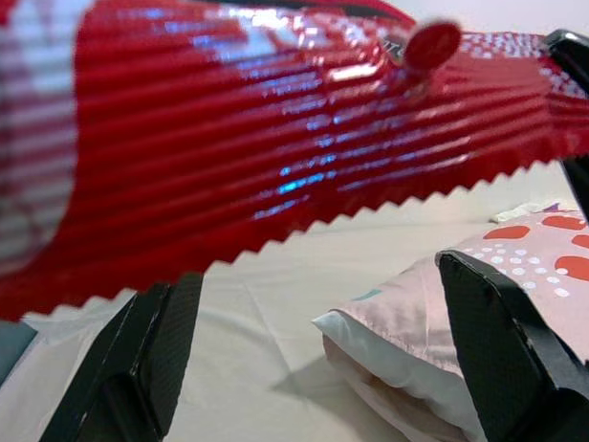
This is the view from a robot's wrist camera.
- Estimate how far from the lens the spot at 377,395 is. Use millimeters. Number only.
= 446
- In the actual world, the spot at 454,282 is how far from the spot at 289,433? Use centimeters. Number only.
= 45.4
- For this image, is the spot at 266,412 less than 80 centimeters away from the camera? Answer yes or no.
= Yes
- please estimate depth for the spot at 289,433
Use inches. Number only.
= 18.9
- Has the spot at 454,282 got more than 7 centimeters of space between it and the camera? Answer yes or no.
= Yes
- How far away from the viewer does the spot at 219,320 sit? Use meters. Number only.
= 0.776
